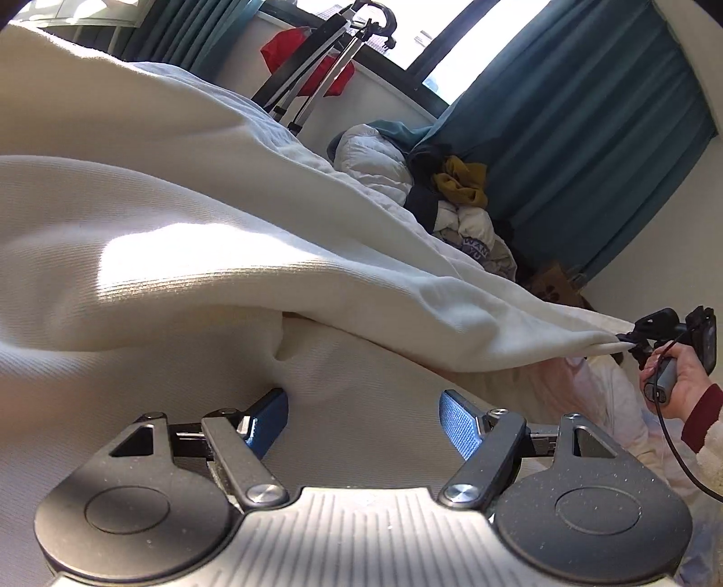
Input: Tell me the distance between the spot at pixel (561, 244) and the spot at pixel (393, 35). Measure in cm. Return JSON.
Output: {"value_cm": 145}
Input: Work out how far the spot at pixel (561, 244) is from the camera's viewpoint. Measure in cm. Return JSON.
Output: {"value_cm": 169}
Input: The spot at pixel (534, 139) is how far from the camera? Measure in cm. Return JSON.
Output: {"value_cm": 132}
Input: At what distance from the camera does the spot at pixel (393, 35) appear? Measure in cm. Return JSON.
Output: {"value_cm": 80}
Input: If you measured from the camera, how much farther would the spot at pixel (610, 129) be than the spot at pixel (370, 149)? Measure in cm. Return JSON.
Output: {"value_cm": 20}
